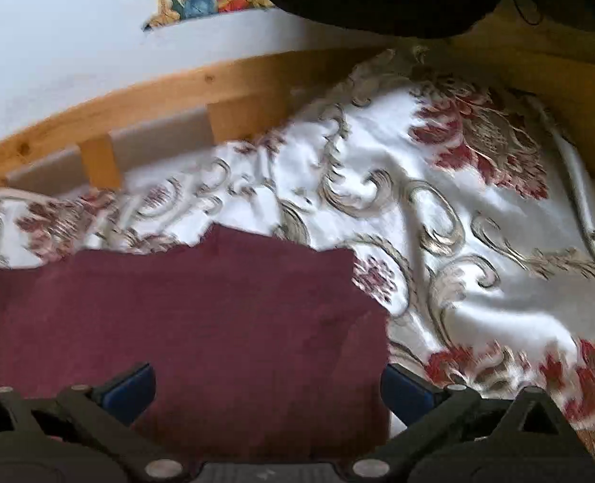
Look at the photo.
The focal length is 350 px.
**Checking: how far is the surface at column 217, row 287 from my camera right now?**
251 millimeters.

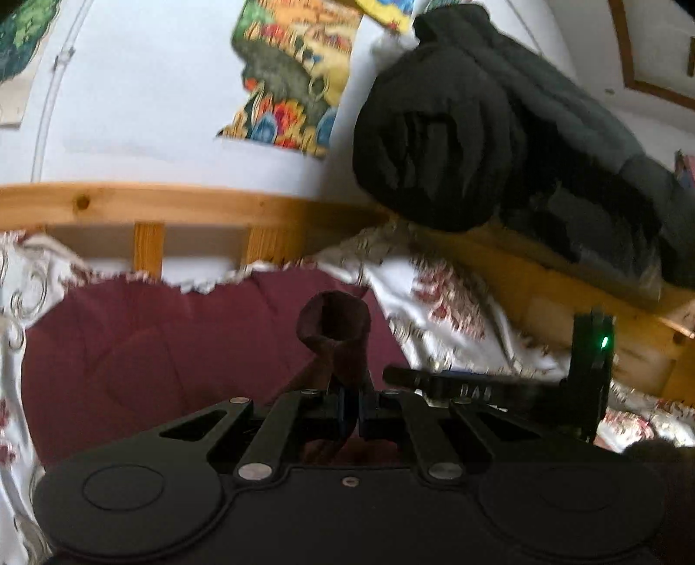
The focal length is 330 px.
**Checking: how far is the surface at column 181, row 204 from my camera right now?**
406 millimeters.

